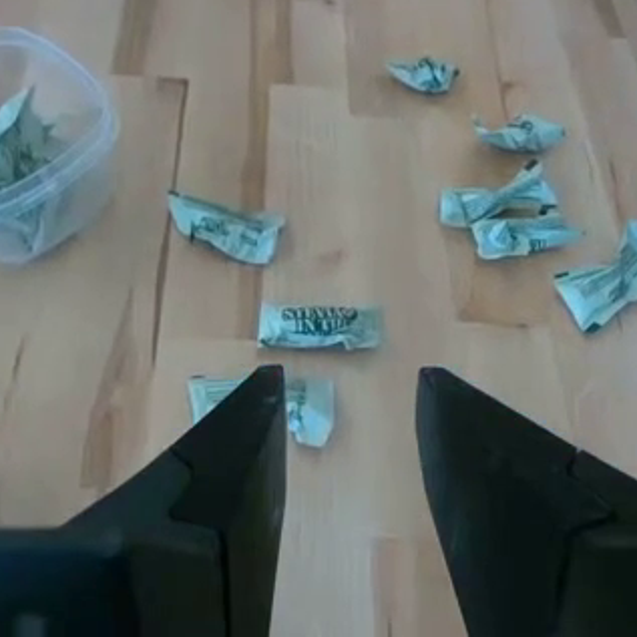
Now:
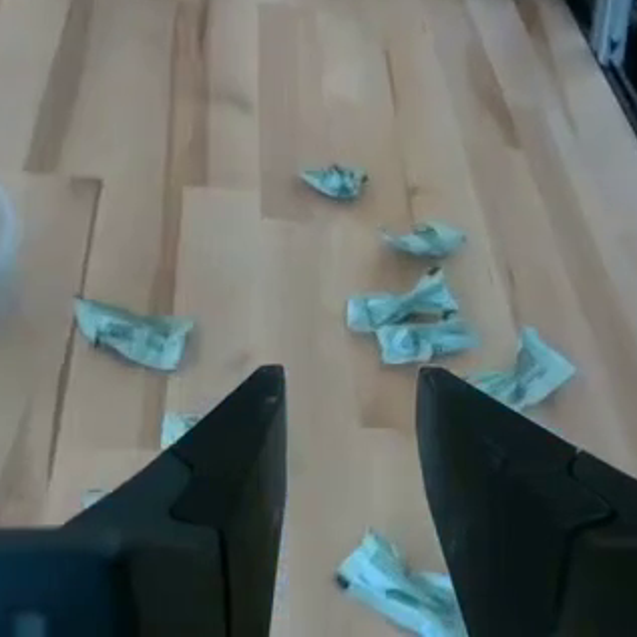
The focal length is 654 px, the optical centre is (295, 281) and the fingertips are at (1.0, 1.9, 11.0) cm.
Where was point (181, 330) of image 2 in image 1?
[274, 225]
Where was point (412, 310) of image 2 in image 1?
[509, 205]
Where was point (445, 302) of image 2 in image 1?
[543, 197]
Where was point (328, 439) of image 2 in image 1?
[424, 333]
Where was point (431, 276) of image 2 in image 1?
[528, 170]
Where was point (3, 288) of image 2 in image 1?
[99, 184]
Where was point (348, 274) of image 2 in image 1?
[441, 169]
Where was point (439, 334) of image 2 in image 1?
[537, 229]
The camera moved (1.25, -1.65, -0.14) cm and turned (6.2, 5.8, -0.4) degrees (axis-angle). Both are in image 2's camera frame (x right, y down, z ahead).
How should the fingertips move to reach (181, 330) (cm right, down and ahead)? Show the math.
Same point in image 1: (274, 225)
Lens distortion: small
Corrected for the turn = (274, 225) rotated by (-6.2, -5.8, 0.4) degrees = (208, 295)
Shift in y = 295 - 330 = -35 px
Pixels from centre = 295 - 281 = 14 px
Depth = (focal length · move down - pixels from centre · move ahead) / shift = (654 · (-1.65) - 14 · (-0.14)) / (-35) = (-1079.1 - (-1.96)) / (-35) = -1077.14 / (-35) = 30.8 cm
Right of the camera = (x - centre x) · depth / focal length = (181 - 295) · 30.8 / 654 = -5.4 cm
Down from the camera = (y - centre y) · depth / focal length = (330 - 281) · 30.8 / 654 = 2.3 cm
Offset = (right, down, depth) - fingertips = (-5.4, 2.3, 30.8) - (1.0, 1.9, 11.0) = (-6.4, 0.4, 19.8) cm
Would closing now pinch that exact spot? no
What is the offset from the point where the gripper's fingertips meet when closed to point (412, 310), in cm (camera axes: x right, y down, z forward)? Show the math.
Same point in image 1: (509, 205)
Lens distortion: small
Corrected for the turn = (509, 205) rotated by (-6.2, -5.8, 0.4) degrees = (437, 278)
Shift in y = 278 - 310 = -32 px
Pixels from centre = 278 - 281 = -3 px
Depth = (focal length · move down - pixels from centre · move ahead) / shift = (654 · (-1.65) - (-3) · (-0.14)) / (-32) = (-1079.1 - 0.42) / (-32) = -1079.52 / (-32) = 33.7 cm
Right of the camera = (x - centre x) · depth / focal length = (412 - 295) · 33.7 / 654 = 6.0 cm
Down from the camera = (y - centre y) · depth / focal length = (310 - 281) · 33.7 / 654 = 1.5 cm
Offset = (right, down, depth) - fingertips = (6.0, 1.5, 33.7) - (1.0, 1.9, 11.0) = (5.0, -0.4, 22.7) cm
Would closing now pinch that exact spot? no
